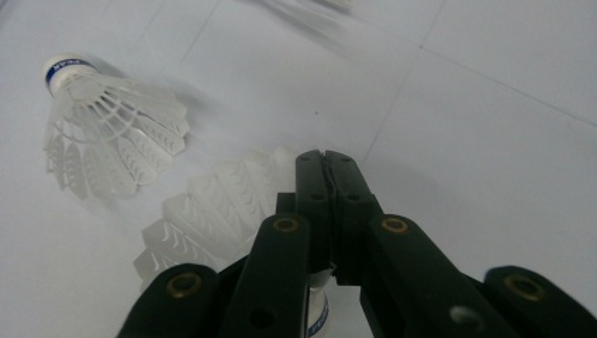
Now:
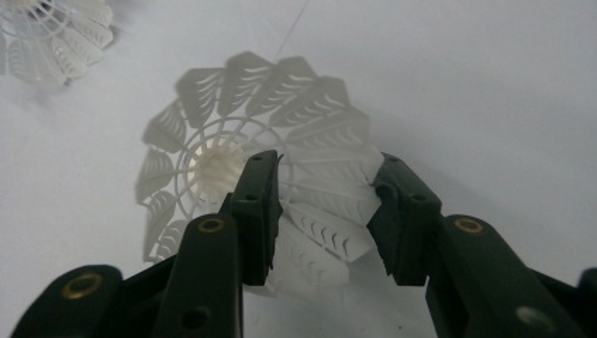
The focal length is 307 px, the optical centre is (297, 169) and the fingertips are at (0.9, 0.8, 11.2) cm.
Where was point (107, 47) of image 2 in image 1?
[178, 154]
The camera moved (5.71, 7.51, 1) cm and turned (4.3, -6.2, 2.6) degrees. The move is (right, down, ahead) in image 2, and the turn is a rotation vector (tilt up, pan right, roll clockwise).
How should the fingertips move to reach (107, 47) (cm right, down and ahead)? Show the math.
Match in image 1: (178, 154)
Lens distortion: small
Without the rotation = (178, 154) rotated by (-4.3, 6.2, -2.6) degrees = (215, 182)
Parallax in y = 182 − 47 = 135 px
Pixels from centre = 182 − 169 = 13 px
Depth = (focal length × move down − pixels from centre × move ahead) ÷ parallax = (307 × 7.51 − 13 × 1) ÷ 135 = (2305.57 − 13) ÷ 135 = 2292.57 ÷ 135 = 17.0 cm
Right of the camera ≈ -10.6 cm
Down from the camera ≈ -6.9 cm
Offset = (right, down, depth) − fingertips = (-10.6, -6.9, 17.0) − (0.9, 0.8, 11.2) = (-11.5, -7.7, 5.8) cm
Would the fingertips close on that exact spot? no
